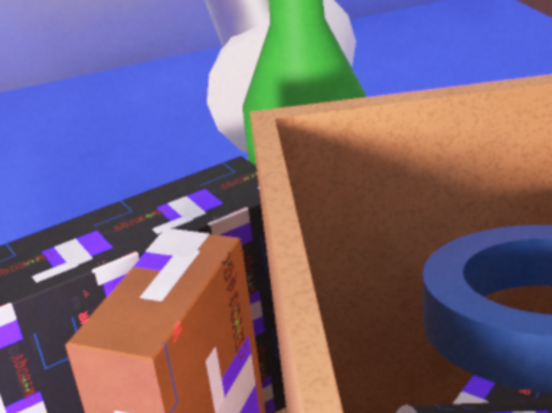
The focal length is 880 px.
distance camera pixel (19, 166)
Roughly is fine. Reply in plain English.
Its depth is about 91 centimeters.
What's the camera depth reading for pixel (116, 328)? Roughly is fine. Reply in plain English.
39 centimeters.
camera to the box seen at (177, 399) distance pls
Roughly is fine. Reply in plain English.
Depth: 39 centimeters.
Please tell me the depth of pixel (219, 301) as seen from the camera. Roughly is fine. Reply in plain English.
Around 42 centimeters.
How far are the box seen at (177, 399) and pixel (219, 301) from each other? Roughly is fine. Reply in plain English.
Around 5 centimeters, point to point.
